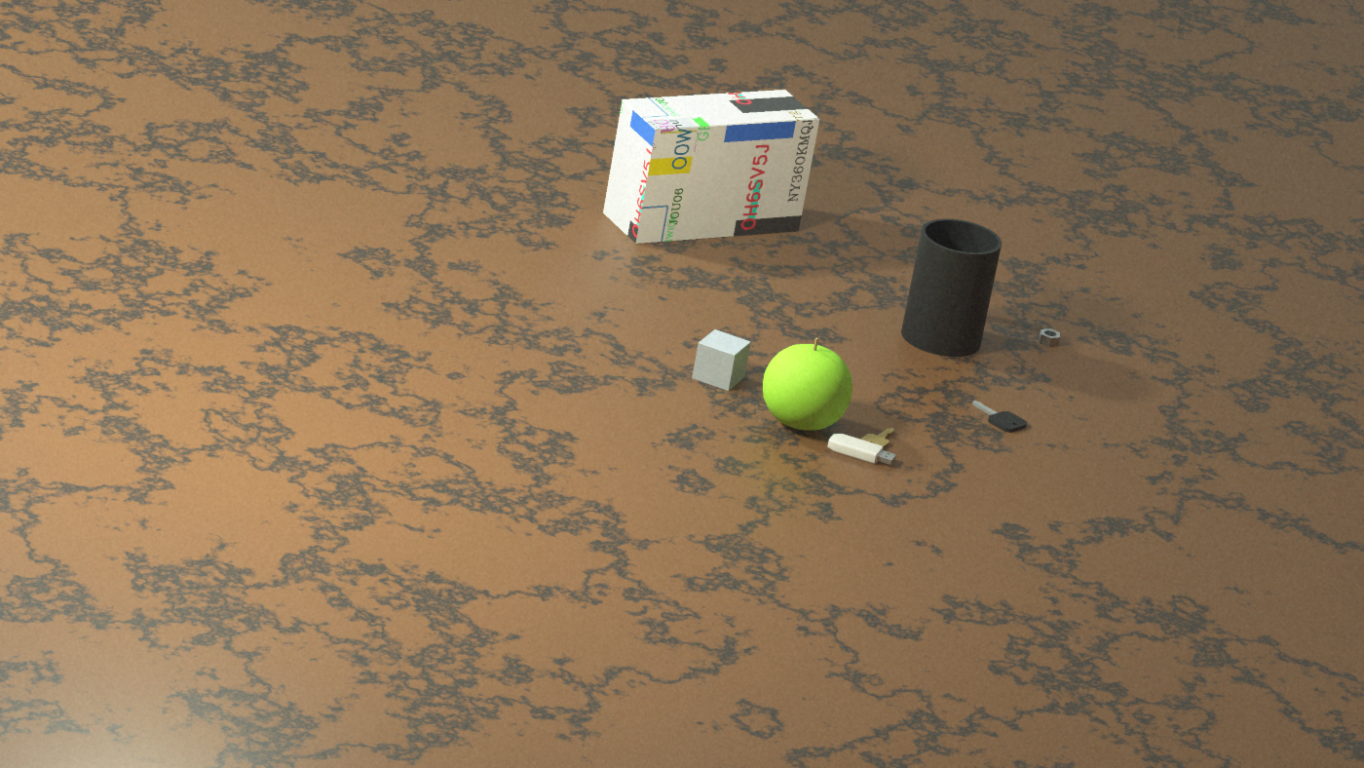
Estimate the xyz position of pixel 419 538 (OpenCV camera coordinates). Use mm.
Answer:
(-192, 113, 3700)

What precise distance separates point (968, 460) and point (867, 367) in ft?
0.526

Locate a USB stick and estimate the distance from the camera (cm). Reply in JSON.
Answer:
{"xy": [859, 449], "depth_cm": 392.8}

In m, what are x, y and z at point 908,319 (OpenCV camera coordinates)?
(0.185, -0.053, 4.136)

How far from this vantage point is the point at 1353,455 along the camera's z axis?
4083 mm

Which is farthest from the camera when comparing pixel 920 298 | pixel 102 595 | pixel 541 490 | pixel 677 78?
pixel 677 78

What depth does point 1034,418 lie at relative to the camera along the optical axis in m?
4.049

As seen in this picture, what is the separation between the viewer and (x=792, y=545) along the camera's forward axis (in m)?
3.785

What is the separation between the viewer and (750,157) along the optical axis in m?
4.241

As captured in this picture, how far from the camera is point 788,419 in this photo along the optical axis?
3939mm

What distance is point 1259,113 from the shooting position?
15.474 feet

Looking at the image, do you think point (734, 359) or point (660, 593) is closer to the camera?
point (660, 593)

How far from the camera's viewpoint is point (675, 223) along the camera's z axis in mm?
4236

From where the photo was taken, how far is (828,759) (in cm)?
350.6

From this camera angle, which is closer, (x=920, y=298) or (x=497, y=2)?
(x=920, y=298)

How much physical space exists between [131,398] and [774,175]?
68.5 cm

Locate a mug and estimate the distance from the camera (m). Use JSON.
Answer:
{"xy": [951, 288], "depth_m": 4.101}

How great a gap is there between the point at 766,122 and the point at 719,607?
0.674 meters

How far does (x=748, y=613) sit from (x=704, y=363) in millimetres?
375
